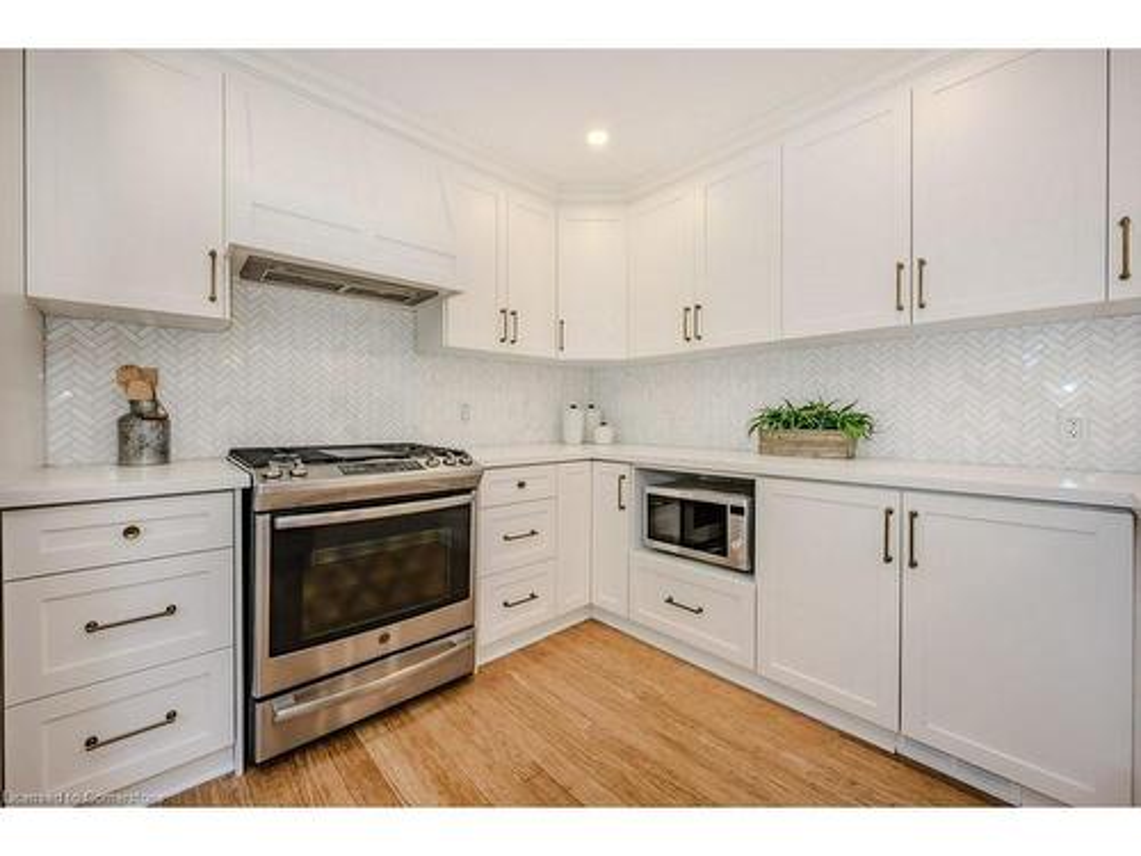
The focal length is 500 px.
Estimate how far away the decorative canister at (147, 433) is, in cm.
171.7
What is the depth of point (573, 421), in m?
3.156
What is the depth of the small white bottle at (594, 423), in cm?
326.0
